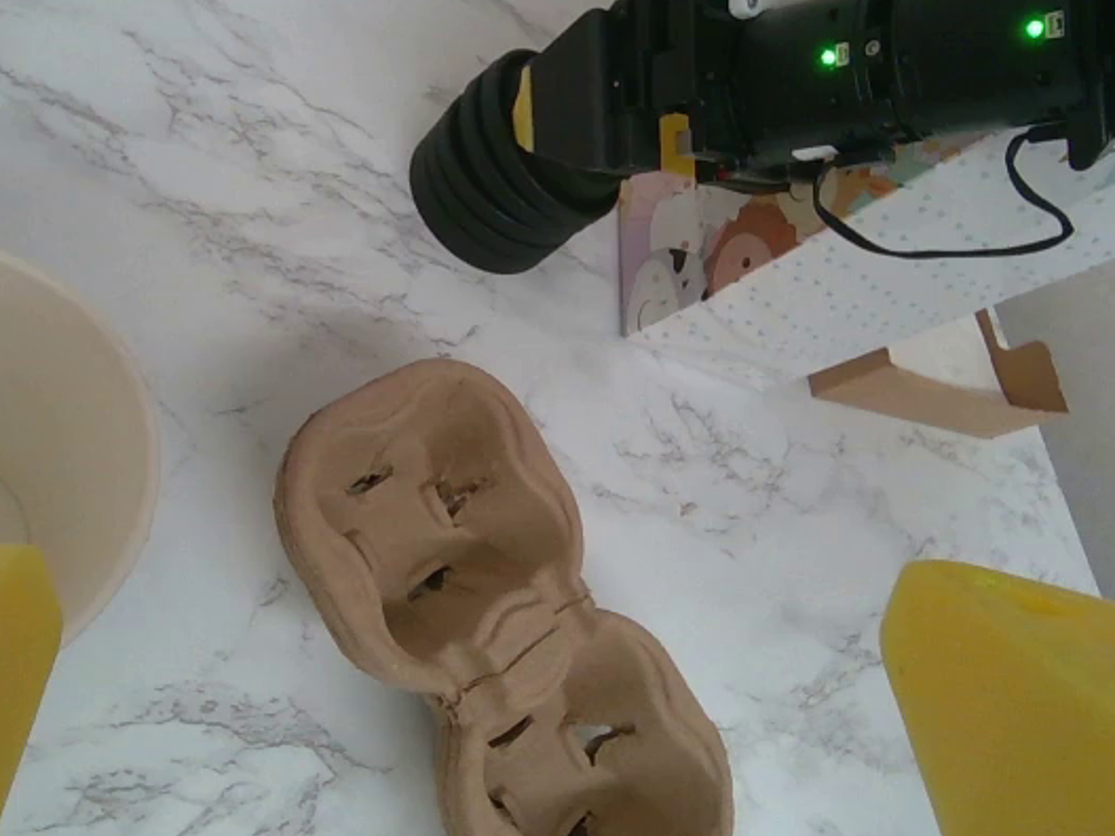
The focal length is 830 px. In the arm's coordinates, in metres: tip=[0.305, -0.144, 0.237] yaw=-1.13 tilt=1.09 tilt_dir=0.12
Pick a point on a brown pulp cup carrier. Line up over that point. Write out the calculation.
Brown pulp cup carrier: at (446, 575)
Spot straight below the gripper: (110, 702)
Offset right in the picture ≈ 0.113 m
Offset up in the picture ≈ 0.050 m
Picture right, in the arm's axes = (cos(yaw), sin(yaw)) = (cos(-1.13), sin(-1.13)) = (0.427, -0.904)
Picture up, in the arm's axes = (-sin(yaw), cos(yaw)) = (0.904, 0.427)
Move = offset right × picture right + offset up × picture up = 0.113 × (0.427, -0.904) + 0.050 × (0.904, 0.427) = (0.093, -0.081) m
New position = tip + move = (0.305, -0.144) + (0.093, -0.081) = (0.398, -0.225) m
Distance to move = √(0.093² + (-0.081)²) = 0.123 m
Lined up already (within 0.02 m)? 0.123 ≥ 0.02, so no
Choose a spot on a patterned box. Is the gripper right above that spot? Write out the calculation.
Patterned box: at (742, 248)
Spot straight below the gripper: (110, 702)
Offset right in the picture ≈ 0.239 m
Offset up in the picture ≈ 0.213 m
Picture right, in the arm's axes = (cos(yaw), sin(yaw)) = (cos(-1.13), sin(-1.13)) = (0.427, -0.904)
Picture up, in the arm's axes = (-sin(yaw), cos(yaw)) = (0.904, 0.427)
Move = offset right × picture right + offset up × picture up = 0.239 × (0.427, -0.904) + 0.213 × (0.904, 0.427) = (0.295, -0.125) m
New position = tip + move = (0.305, -0.144) + (0.295, -0.125) = (0.600, -0.269) m
Distance to move = √(0.295² + (-0.125)²) = 0.320 m
Lined up (within 0.02 m)? 0.320 ≥ 0.02, so no
